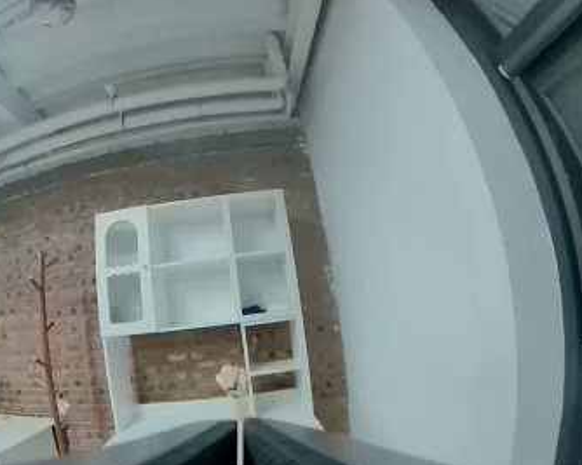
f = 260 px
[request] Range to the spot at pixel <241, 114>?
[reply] Around 1.67 m.
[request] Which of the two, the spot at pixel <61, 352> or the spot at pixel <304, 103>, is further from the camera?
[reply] The spot at pixel <304, 103>.
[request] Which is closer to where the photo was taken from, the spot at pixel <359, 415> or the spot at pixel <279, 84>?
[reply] The spot at pixel <359, 415>.
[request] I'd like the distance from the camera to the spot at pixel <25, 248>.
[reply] Around 1.30 m.
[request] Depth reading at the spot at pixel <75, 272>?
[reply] Around 1.33 m.
